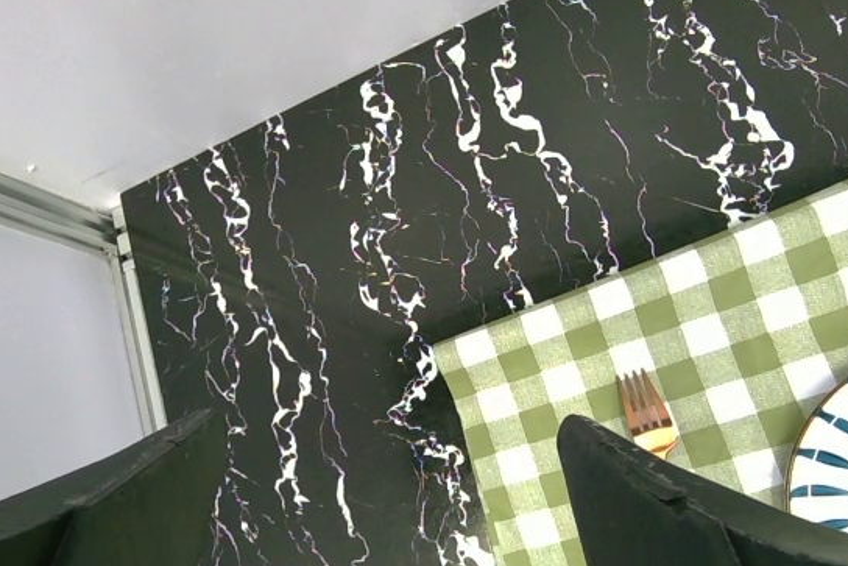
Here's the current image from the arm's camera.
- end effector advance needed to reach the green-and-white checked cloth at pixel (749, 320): 0.20 m
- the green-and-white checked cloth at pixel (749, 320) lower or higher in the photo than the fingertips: Higher
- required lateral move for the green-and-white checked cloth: Right
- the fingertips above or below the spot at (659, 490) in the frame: Above
